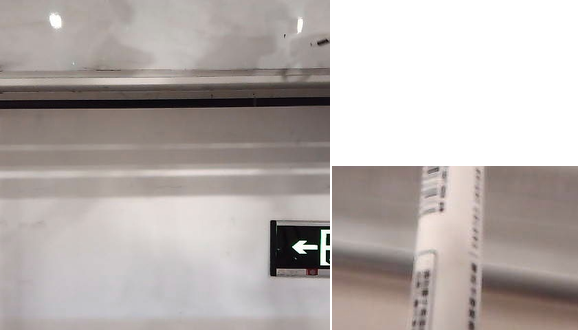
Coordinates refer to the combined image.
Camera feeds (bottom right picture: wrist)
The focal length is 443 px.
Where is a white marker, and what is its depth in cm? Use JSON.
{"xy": [447, 246], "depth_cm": 9.1}
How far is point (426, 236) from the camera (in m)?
0.09
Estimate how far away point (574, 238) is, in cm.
17.2
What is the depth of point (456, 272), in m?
0.09
